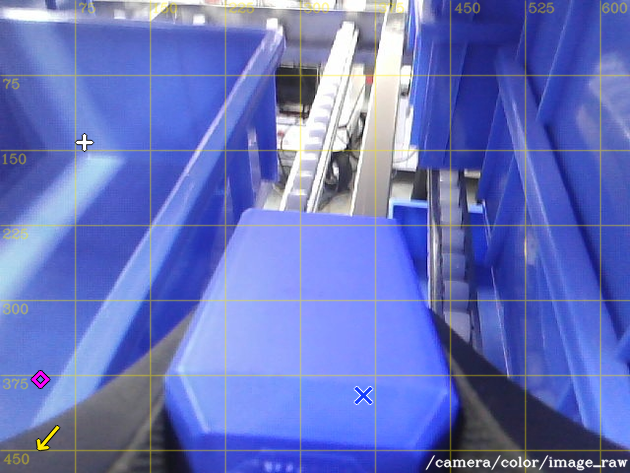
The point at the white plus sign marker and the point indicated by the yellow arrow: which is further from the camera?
the point at the white plus sign marker
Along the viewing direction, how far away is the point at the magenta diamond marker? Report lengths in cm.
37.8 cm
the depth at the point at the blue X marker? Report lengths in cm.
7.3 cm
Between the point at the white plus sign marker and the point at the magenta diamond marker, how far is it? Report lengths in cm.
32.2 cm
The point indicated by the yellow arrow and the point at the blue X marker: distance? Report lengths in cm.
4.4 cm
